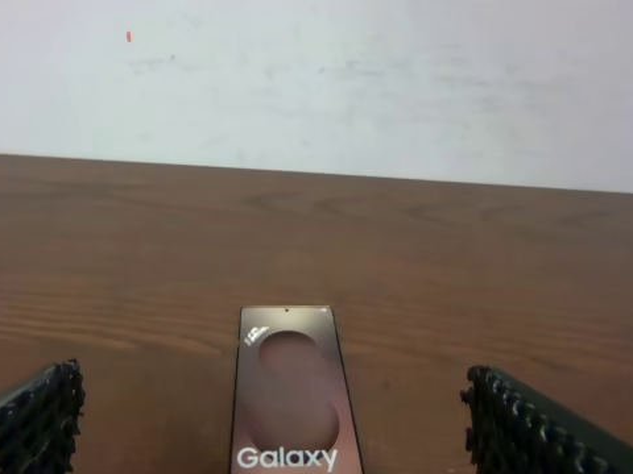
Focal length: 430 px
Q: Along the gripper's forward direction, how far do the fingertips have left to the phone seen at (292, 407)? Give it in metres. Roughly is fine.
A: 0.13 m
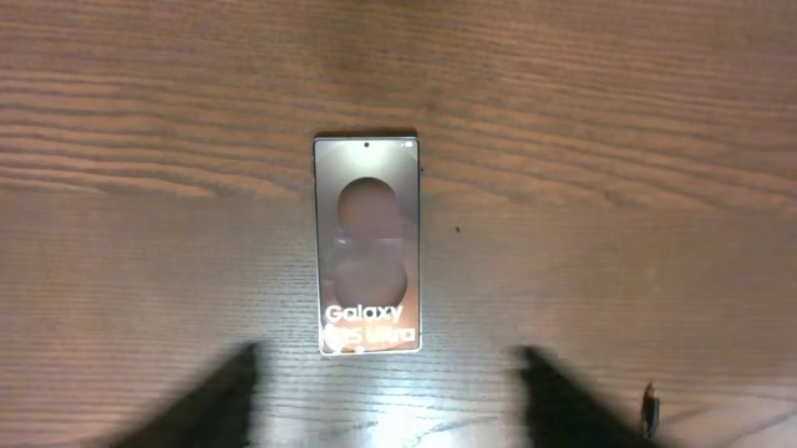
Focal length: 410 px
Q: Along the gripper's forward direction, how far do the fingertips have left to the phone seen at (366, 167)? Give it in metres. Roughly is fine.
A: 0.21 m
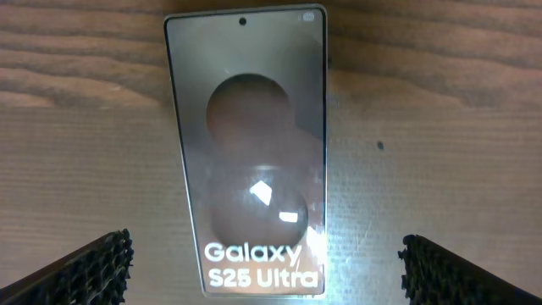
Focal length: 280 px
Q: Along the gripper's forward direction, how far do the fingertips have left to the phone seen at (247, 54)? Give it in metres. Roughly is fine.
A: 0.07 m
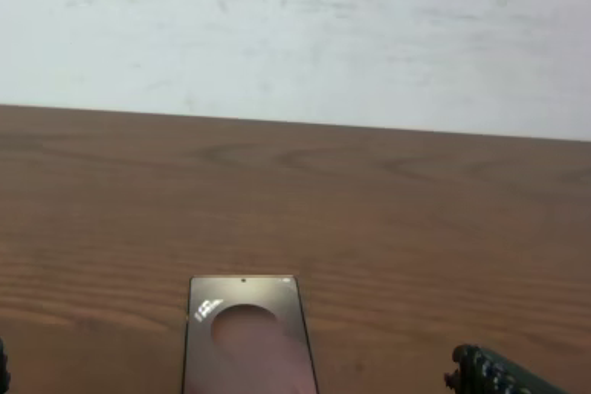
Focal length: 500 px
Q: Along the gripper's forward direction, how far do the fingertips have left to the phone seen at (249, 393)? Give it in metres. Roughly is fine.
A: 0.13 m
